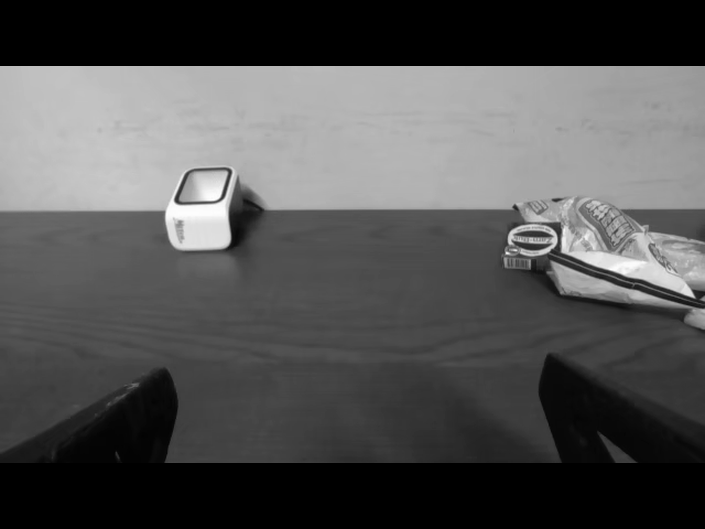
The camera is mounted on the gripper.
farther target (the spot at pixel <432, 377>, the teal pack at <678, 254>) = The teal pack at <678, 254>.
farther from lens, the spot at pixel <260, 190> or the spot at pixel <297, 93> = The spot at pixel <260, 190>.
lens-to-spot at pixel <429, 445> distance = 10 inches.
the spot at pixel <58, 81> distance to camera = 21 inches.
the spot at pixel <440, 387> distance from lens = 12 inches.
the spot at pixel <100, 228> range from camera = 23 inches.
